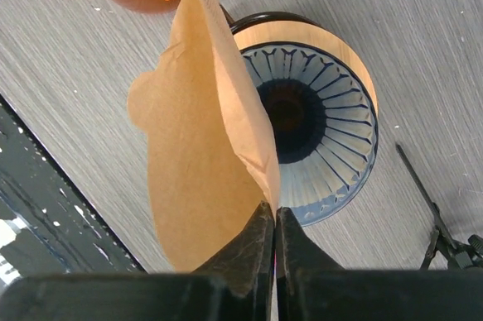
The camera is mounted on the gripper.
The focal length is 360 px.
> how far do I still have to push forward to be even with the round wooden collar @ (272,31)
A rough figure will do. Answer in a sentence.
Counting only the direction the gripper points, the round wooden collar @ (272,31) is ahead of the jaw tips by 0.12 metres.
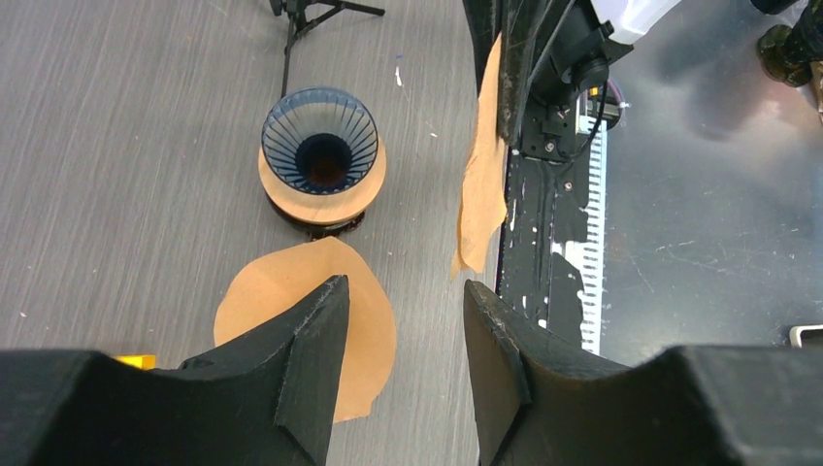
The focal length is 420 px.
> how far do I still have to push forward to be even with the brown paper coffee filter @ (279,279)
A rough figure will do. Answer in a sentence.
Counting only the direction the gripper points, the brown paper coffee filter @ (279,279) is ahead of the jaw tips by 0.07 metres.
